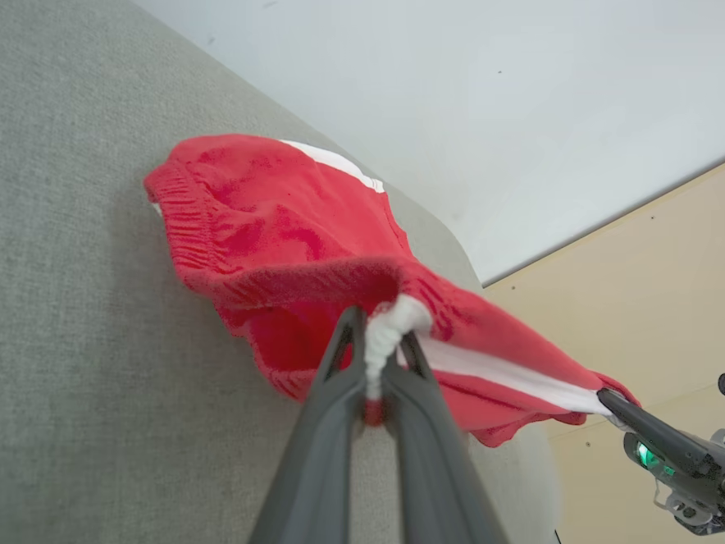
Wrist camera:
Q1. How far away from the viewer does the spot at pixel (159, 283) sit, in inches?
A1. The depth is 6.8 in.

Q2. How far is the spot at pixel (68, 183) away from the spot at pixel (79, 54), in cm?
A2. Around 8.8 cm.

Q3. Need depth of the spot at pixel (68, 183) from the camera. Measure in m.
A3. It's about 0.160 m away.

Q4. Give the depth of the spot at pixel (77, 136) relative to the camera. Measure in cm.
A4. Maybe 17.3 cm.

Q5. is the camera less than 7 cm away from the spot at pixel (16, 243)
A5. No

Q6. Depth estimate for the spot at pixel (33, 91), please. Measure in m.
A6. Its depth is about 0.166 m.

